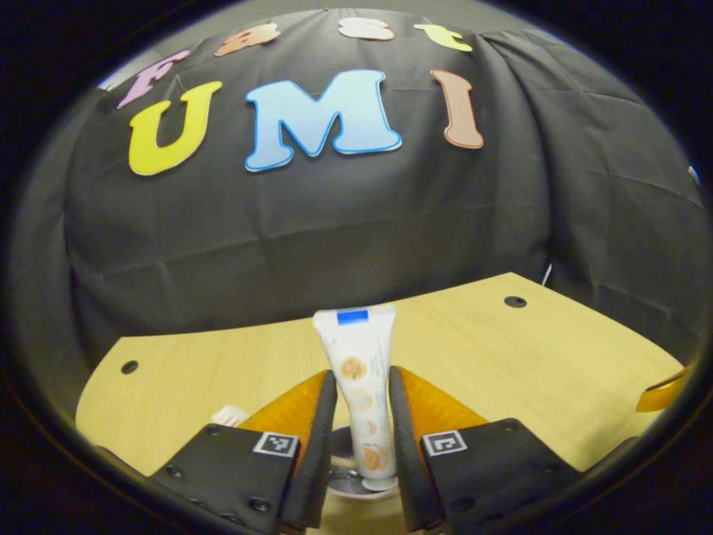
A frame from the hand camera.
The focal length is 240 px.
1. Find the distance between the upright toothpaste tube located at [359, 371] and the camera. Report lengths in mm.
123 mm.
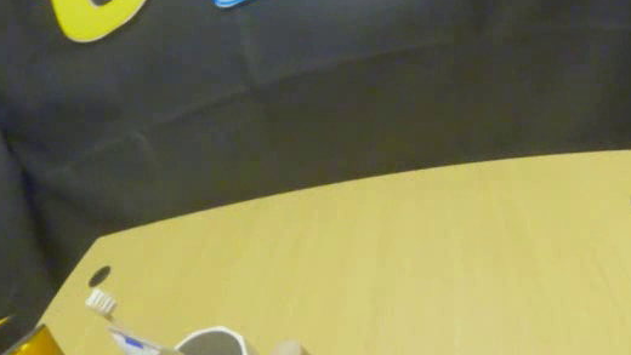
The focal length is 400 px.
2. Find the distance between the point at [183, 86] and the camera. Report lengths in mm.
665 mm.
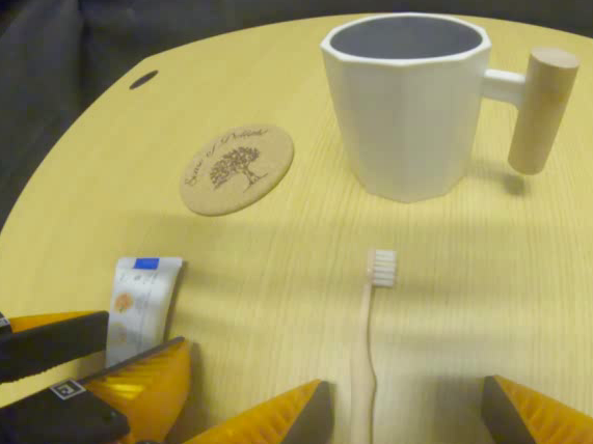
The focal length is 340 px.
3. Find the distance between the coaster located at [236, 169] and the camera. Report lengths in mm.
239 mm.
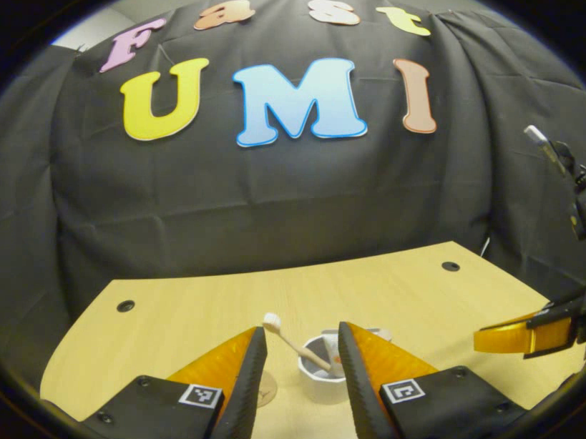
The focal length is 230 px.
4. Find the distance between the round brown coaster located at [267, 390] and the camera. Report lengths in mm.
257 mm.
